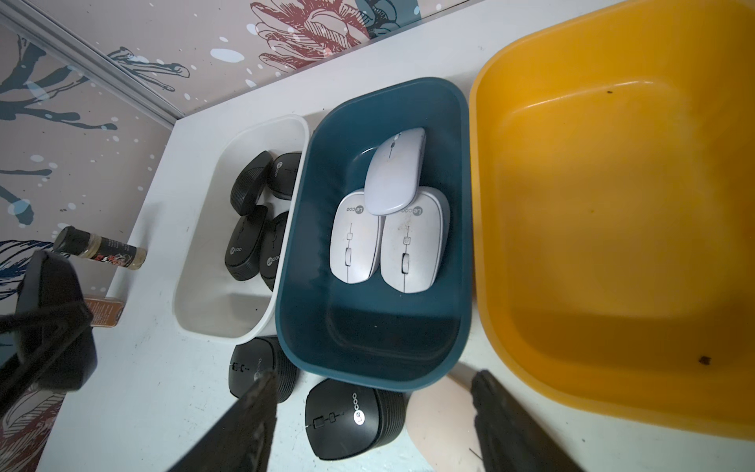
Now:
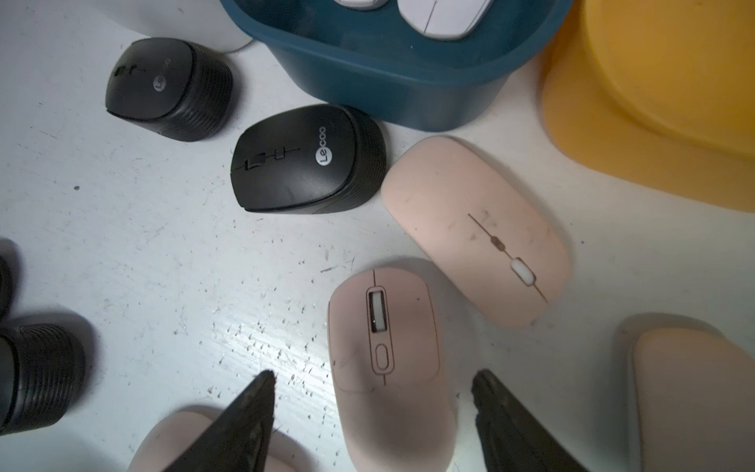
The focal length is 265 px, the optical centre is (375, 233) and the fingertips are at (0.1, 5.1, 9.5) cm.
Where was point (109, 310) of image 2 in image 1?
out of view
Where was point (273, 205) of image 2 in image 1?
[336, 456]
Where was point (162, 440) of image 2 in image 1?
out of view
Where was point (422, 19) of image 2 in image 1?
[400, 285]
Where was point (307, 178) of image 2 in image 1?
[353, 434]
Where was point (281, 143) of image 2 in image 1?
[331, 409]
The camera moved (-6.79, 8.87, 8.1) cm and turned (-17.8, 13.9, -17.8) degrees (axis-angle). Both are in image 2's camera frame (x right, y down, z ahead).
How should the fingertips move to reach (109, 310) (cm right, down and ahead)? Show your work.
Same point in image 1: out of view, so can't triangulate
Depth ~ 18.1 cm
Right of the camera ~ -18.2 cm
Down from the camera ~ 5.0 cm
Offset = (right, down, depth) - fingertips = (-18.2, 5.0, 18.1) - (0.1, 5.1, 9.5) = (-18.3, -0.1, 8.6) cm
Is that point where the fingertips would close? no
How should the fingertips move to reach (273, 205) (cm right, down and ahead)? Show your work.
Same point in image 1: (336, 456)
Lens distortion: small, but non-square pixels can throw off triangulation
Depth ~ 15.4 cm
Right of the camera = (x - centre x) * depth / focal length = (273 - 375) * 15.4 / 265 = -5.9 cm
Down from the camera = (y - centre y) * depth / focal length = (205 - 233) * 15.4 / 265 = -1.6 cm
Offset = (right, down, depth) - fingertips = (-5.9, -1.6, 15.4) - (0.1, 5.1, 9.5) = (-6.0, -6.7, 5.9) cm
Is that point where the fingertips would close? no
